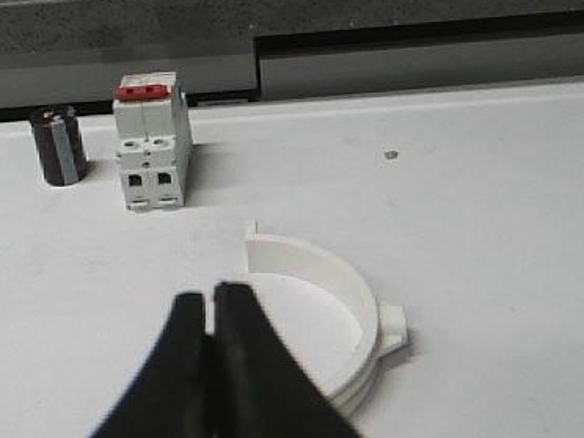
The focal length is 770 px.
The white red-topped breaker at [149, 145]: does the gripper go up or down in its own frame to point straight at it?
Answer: down
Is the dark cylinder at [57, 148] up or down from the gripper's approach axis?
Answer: down
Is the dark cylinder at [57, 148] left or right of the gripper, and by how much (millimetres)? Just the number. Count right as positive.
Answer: -101
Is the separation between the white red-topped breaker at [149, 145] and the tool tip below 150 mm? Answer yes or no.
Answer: no
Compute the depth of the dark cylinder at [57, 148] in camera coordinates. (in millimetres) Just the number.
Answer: 495
